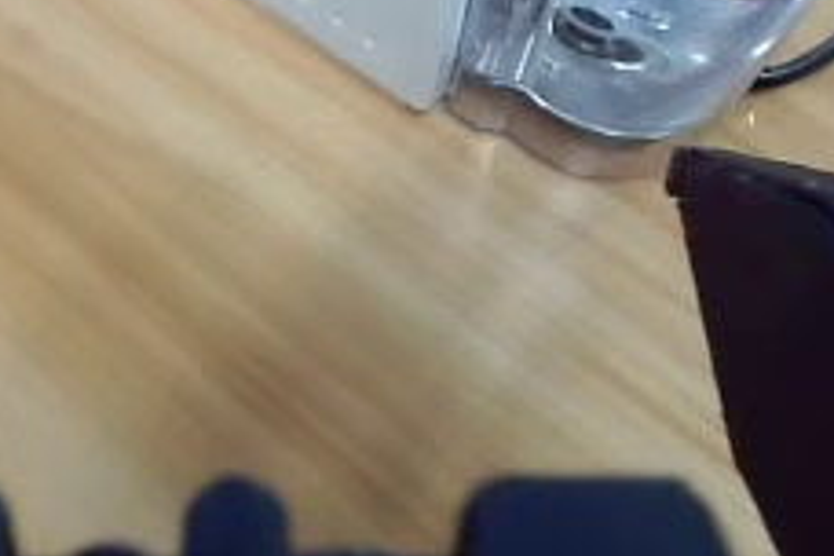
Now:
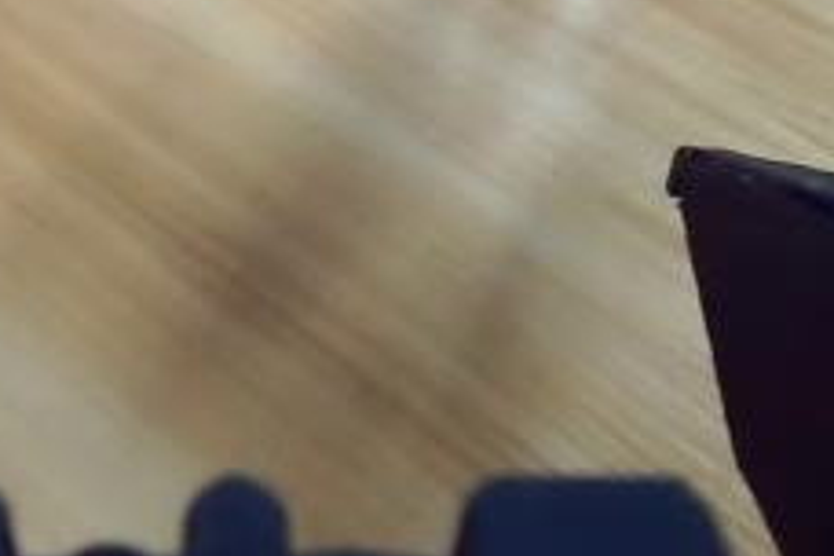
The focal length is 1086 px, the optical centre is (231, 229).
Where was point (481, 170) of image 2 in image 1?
[481, 325]
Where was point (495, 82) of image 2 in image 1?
[496, 255]
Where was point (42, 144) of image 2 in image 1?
[117, 273]
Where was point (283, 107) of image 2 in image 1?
[321, 260]
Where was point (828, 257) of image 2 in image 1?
on the gripper
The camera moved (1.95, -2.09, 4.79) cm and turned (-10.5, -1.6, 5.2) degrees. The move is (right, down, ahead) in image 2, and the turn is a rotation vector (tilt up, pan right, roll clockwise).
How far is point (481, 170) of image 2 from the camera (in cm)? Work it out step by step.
Match in image 1: (481, 325)
Lens distortion: small
Corrected for the turn = (481, 325) rotated by (10.5, 1.6, -5.2) degrees = (513, 101)
Shift in y = 101 - 170 = -69 px
Pixels from centre = 101 - 229 = -128 px
Depth = (focal length × move down - pixels from centre × move ahead) / shift = (1086 × (-2.09) - (-128) × 4.79) / (-69) = (-2269.74 - (-613.12)) / (-69) = -1656.62 / (-69) = 24.0 cm
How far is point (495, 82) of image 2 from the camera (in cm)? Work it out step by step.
Match in image 1: (496, 255)
Lens distortion: small
Corrected for the turn = (496, 255) rotated by (10.5, 1.6, -5.2) degrees = (525, 28)
Shift in y = 28 - 82 = -54 px
Pixels from centre = 28 - 229 = -201 px
Depth = (focal length × move down - pixels from centre × move ahead) / shift = (1086 × (-2.09) - (-201) × 4.79) / (-54) = (-2269.74 - (-962.79)) / (-54) = -1306.95 / (-54) = 24.2 cm
